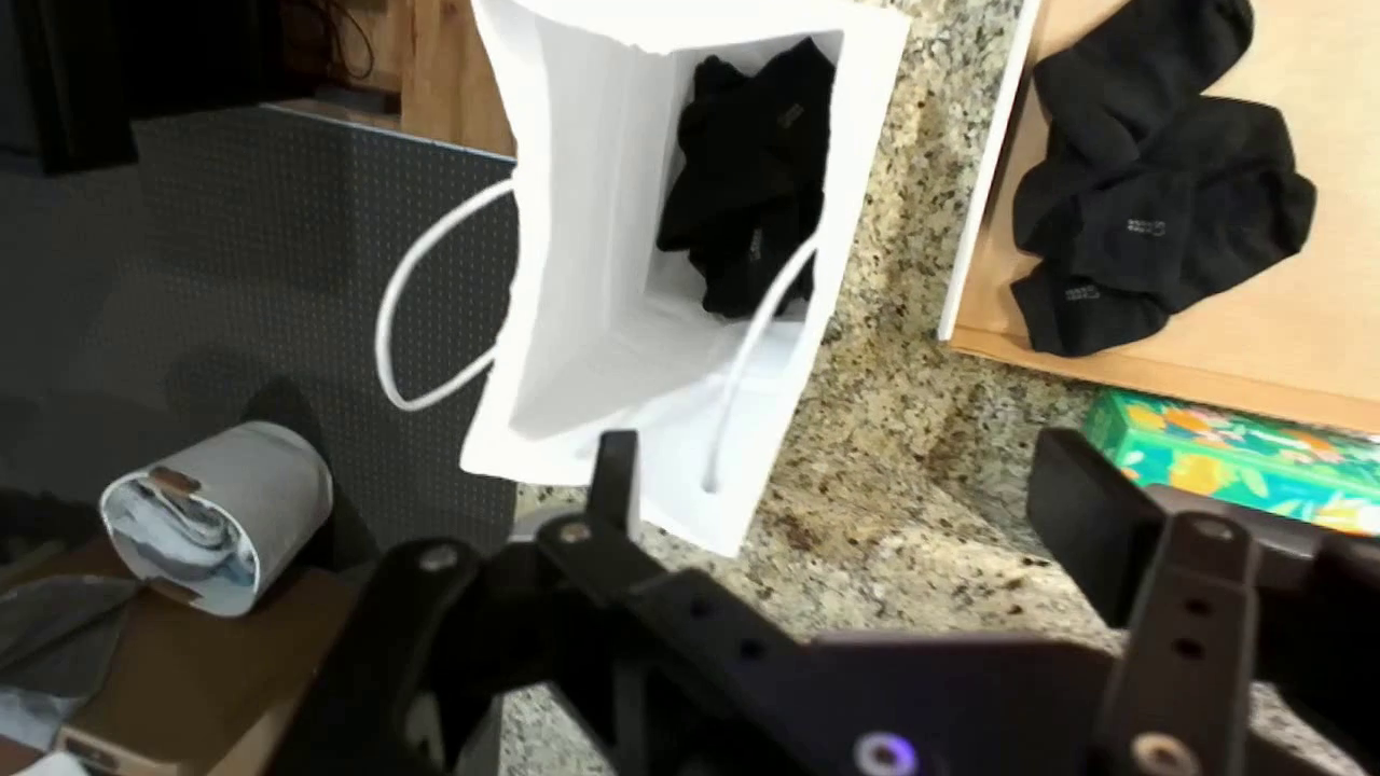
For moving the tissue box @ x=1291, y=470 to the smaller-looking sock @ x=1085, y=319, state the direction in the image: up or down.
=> up
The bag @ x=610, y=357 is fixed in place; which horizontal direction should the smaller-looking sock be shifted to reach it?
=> left
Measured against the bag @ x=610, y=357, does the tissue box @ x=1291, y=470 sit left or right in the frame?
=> right
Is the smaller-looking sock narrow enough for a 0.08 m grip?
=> yes
